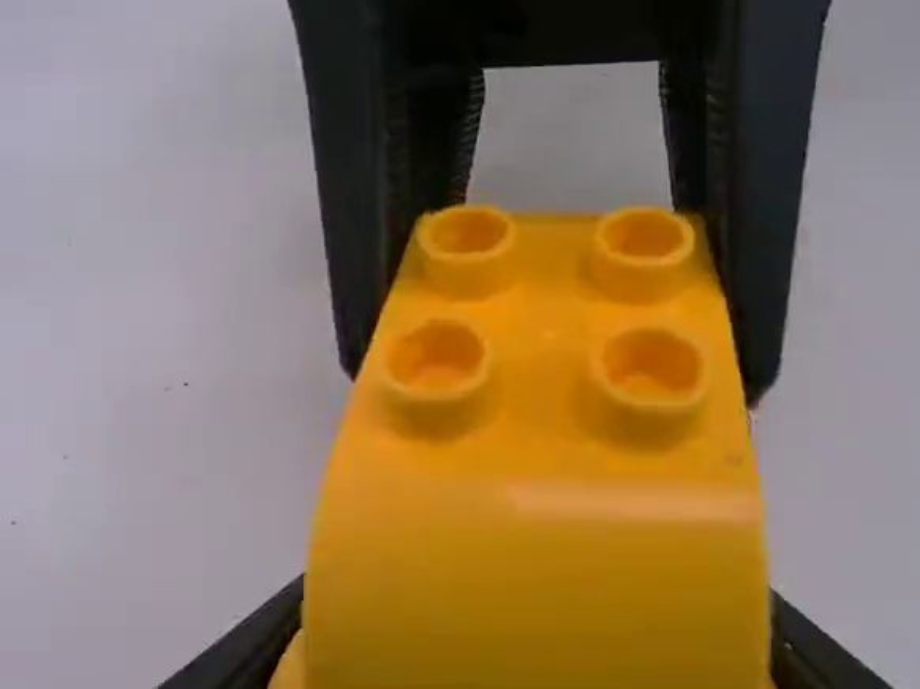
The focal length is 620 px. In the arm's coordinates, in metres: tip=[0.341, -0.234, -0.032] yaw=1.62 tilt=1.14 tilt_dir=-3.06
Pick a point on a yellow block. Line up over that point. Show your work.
Yellow block: at (538, 610)
Where the gripper would land: (522, 602)
Offset right in the image ≈ 0.005 m
Offset up in the image ≈ -0.018 m
Image right, in the arm's axes = (cos(yaw), sin(yaw)) = (cos(1.62), sin(1.62)) = (-0.049, 0.999)
Image up, in the arm's axes = (-sin(yaw), cos(yaw)) = (-0.999, -0.049)
Move = offset right · image right + offset up · image up = 0.005 · (-0.049, 0.999) + (-0.018) · (-0.999, -0.049) = (0.018, 0.006) m
Goal = tip + move = (0.341, -0.234) + (0.018, 0.006) = (0.359, -0.228) m
Distance to move = √(0.018² + 0.006²) = 0.019 m
Lined up before the move (within 0.02 m)? 0.019 < 0.02, so yes
